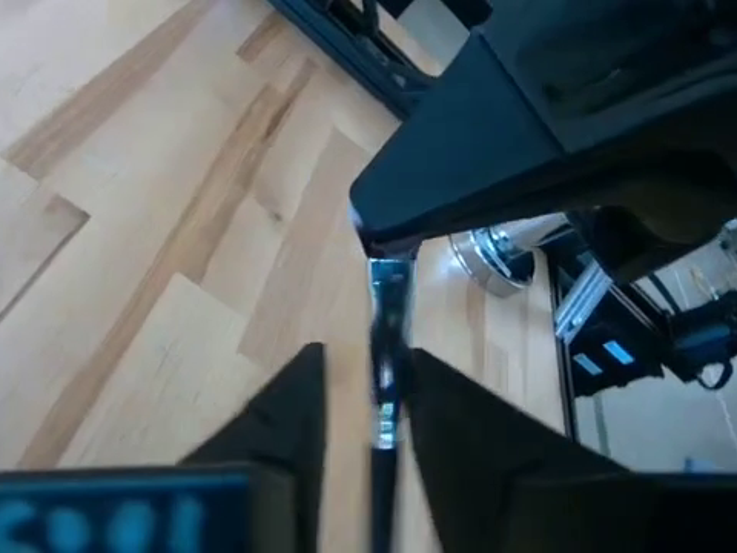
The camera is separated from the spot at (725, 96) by 7.8 cm.
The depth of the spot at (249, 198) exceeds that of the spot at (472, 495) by 21.2 cm.
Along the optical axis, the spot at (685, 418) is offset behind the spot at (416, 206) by 293.4 cm.
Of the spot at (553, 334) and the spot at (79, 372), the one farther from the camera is the spot at (553, 334).
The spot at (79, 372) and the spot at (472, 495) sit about 16.5 cm from each other.
